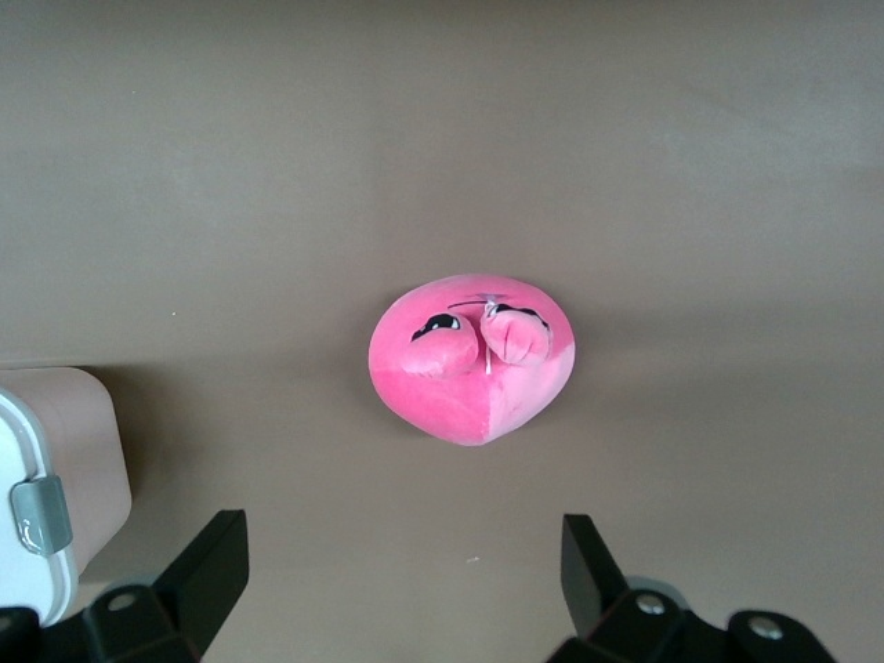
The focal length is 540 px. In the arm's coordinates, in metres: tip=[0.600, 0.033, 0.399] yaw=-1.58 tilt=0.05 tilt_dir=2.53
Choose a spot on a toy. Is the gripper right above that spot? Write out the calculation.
Toy: at (471, 352)
Going straight down, the gripper lands at: (436, 367)
Offset right in the image: about 0.025 m
Offset up in the image: about 0.010 m
Image right, in the arm's axes = (cos(yaw), sin(yaw)) = (cos(-1.58), sin(-1.58)) = (-0.009, -1.000)
Image up, in the arm's axes = (-sin(yaw), cos(yaw)) = (1.000, -0.009)
Move = offset right * image right + offset up * image up = 0.025 * (-0.009, -1.000) + 0.010 * (1.000, -0.009) = (0.010, -0.025) m
Target = tip + move = (0.600, 0.033) + (0.010, -0.025) = (0.610, 0.008) m
Length of the move = sqrt(0.010^2 + (-0.025)^2) = 0.027 m
Lined up (within 0.02 m)? 0.027 >= 0.02, so no
